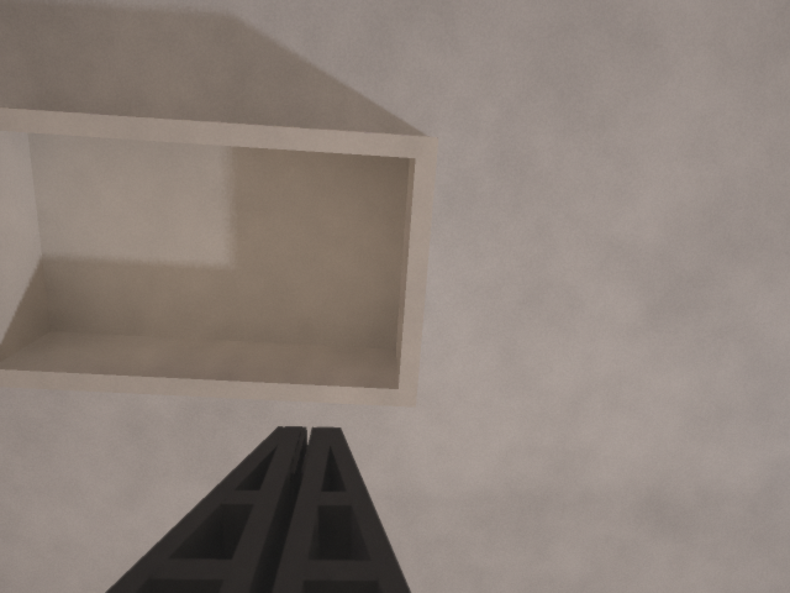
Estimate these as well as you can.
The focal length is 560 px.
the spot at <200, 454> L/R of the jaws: left
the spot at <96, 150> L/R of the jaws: left
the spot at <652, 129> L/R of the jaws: right
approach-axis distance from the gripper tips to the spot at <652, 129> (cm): 10
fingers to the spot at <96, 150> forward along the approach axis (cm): 10
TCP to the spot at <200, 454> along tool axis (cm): 11
